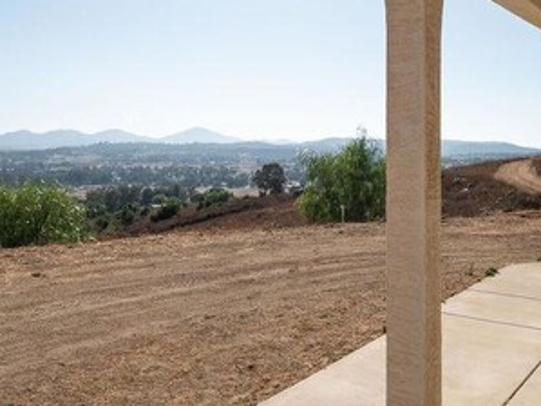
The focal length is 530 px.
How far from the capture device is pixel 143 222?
148 ft

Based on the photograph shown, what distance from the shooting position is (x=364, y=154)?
2294cm

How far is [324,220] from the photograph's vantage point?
908 inches

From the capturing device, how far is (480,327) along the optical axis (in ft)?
18.1

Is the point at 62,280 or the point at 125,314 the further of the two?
the point at 62,280

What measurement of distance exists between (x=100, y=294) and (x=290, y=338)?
9.93 feet

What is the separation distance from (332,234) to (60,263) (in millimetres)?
5573

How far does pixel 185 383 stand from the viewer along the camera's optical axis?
480 centimetres

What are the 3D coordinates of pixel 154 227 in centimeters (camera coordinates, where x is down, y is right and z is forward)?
(137, -716, 3498)

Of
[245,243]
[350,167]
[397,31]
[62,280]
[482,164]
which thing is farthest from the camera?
[482,164]

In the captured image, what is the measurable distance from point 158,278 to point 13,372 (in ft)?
10.7

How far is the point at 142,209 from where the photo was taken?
58.1m

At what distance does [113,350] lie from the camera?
5596 mm

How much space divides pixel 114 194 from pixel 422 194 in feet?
254

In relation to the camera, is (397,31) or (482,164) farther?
(482,164)

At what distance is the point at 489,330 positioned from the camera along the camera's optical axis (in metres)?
5.41

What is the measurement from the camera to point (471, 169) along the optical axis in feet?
113

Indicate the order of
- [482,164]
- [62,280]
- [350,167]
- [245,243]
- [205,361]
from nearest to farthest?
1. [205,361]
2. [62,280]
3. [245,243]
4. [350,167]
5. [482,164]

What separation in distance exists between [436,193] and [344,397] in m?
2.08

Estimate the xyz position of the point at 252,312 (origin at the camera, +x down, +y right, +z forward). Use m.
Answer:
(1.28, -0.19, 6.66)

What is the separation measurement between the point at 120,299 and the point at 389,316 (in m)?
5.10

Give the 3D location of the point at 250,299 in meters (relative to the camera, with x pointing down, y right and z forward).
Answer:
(1.22, -0.23, 7.20)

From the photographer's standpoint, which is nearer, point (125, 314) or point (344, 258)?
point (125, 314)
